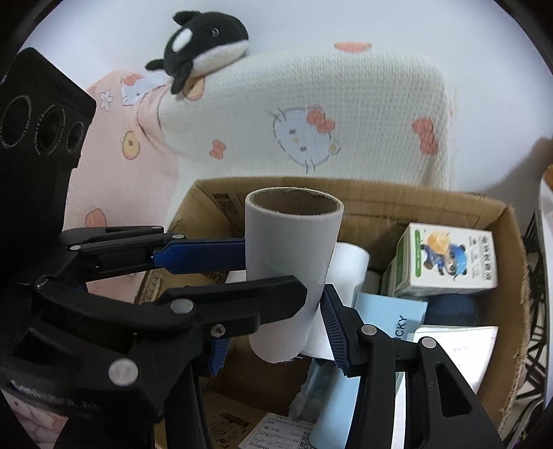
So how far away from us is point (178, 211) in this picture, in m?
around 0.183m
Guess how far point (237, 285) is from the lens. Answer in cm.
around 6.9cm
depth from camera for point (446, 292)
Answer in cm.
around 11.7cm
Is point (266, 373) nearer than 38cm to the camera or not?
yep
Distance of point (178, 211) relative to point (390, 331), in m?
around 0.204m
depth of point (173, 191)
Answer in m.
around 0.502m
